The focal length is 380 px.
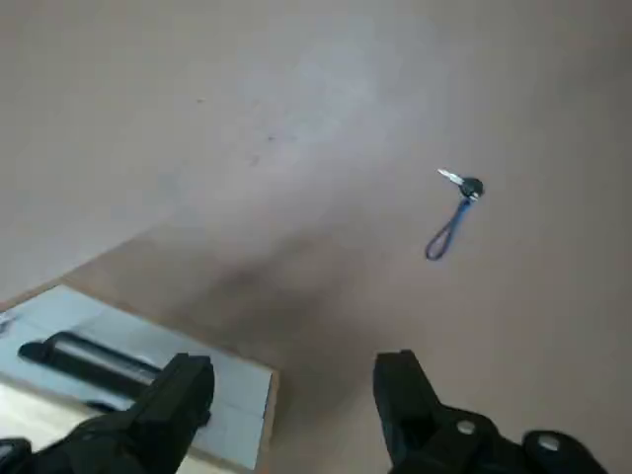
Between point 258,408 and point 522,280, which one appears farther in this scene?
point 522,280

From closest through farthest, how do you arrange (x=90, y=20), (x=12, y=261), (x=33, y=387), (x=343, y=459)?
(x=33, y=387) → (x=90, y=20) → (x=12, y=261) → (x=343, y=459)

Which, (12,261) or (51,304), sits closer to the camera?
(51,304)

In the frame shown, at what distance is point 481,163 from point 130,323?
0.521 meters

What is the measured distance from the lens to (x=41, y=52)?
0.474 m

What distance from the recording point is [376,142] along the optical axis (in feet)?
1.667

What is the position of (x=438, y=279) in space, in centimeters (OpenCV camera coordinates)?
(17.3, 5.6, 55.1)

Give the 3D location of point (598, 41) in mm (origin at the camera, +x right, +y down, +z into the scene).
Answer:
(359, -256, 486)

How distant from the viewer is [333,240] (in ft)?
1.756

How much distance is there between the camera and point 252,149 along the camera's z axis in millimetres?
506

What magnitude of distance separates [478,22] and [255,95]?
0.976 ft

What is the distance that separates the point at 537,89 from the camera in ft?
1.632

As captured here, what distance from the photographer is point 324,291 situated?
0.551 meters

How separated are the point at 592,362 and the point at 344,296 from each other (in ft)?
1.330

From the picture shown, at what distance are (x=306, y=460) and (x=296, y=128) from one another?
0.512 m

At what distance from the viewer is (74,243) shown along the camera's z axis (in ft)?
1.726

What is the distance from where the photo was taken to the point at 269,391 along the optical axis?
51.4 centimetres

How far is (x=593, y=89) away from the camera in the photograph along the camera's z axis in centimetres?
49.9

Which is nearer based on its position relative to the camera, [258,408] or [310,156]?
[258,408]

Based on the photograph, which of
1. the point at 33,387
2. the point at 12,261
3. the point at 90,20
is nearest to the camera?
the point at 33,387

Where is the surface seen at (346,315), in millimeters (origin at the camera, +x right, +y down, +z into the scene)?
(40, 109, 559)

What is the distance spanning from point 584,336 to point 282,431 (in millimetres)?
486

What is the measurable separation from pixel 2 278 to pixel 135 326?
0.210 m
